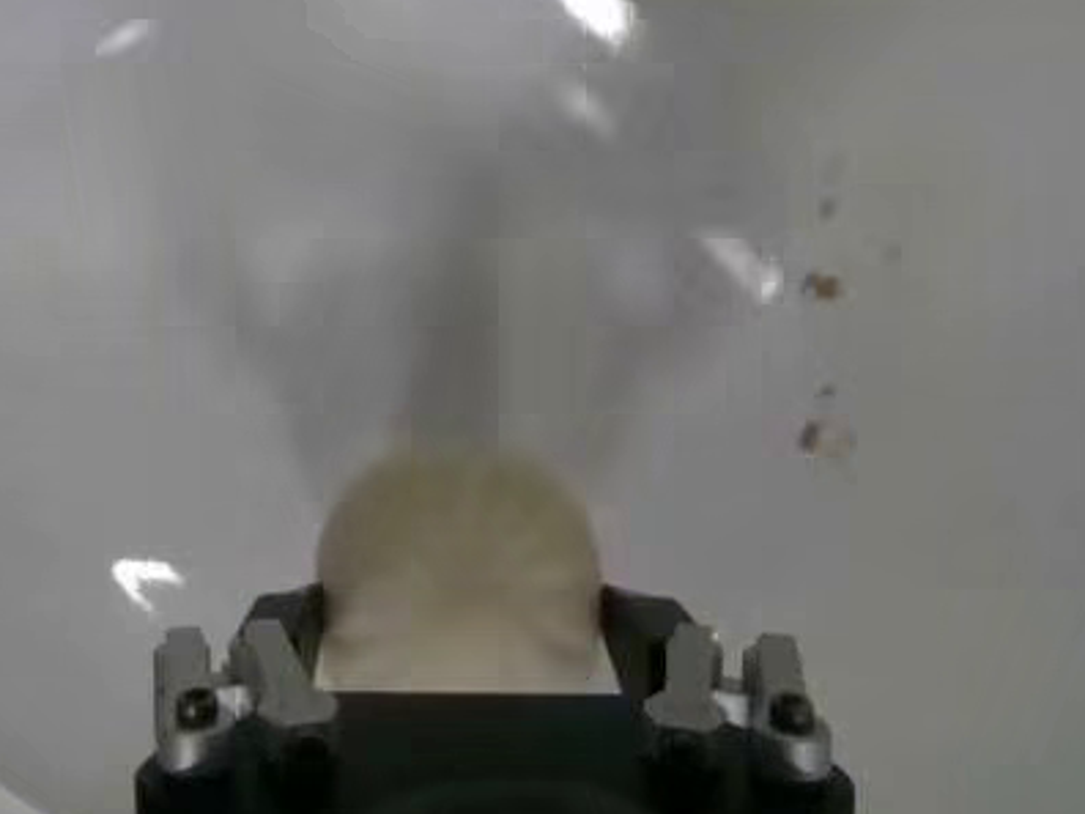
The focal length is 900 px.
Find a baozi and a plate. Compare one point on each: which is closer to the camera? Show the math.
Baozi: at (458, 568), depth ≈ 22.3 cm
Plate: at (86, 379), depth ≈ 31.4 cm
Comparison: 22.3 < 31.4
Closer to the camera: baozi
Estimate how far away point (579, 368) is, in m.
0.340
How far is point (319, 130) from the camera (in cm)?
32.2
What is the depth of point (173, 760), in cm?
14.2
